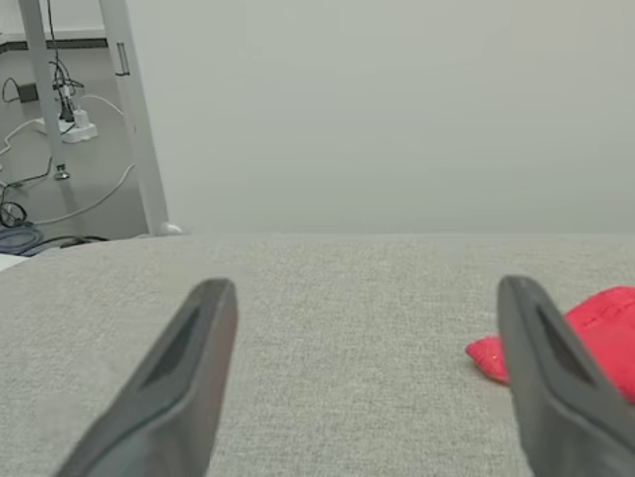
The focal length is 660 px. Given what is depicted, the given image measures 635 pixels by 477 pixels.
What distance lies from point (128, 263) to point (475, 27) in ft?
1.30

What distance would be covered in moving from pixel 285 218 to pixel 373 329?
42.5 cm

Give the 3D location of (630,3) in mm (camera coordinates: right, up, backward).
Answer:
(289, 218, -601)

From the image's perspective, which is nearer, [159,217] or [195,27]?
[195,27]

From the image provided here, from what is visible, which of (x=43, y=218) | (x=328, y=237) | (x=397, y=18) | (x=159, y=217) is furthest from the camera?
(x=43, y=218)

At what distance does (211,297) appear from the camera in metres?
0.10

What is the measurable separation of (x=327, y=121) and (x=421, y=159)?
10.9cm

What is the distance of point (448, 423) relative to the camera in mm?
293

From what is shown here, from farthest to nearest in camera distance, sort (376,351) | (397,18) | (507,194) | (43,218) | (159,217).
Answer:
(43,218) > (159,217) > (507,194) > (397,18) > (376,351)

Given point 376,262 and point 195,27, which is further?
point 195,27

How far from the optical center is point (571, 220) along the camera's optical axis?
713mm

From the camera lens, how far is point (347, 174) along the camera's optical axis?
73.4 cm

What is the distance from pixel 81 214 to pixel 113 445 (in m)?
1.53

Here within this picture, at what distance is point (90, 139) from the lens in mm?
1980

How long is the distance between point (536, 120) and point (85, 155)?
1.48 m

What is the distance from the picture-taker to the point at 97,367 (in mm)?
360

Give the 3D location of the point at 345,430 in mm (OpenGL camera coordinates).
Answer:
(13, -87, -296)

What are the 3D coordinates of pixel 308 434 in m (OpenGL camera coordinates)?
(-0.004, -0.089, -0.295)

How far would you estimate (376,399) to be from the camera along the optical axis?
0.31 m

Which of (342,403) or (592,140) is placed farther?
(592,140)

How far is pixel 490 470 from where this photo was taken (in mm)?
267

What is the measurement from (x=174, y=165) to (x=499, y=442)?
0.57 m

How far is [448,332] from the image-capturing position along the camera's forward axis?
1.164 feet
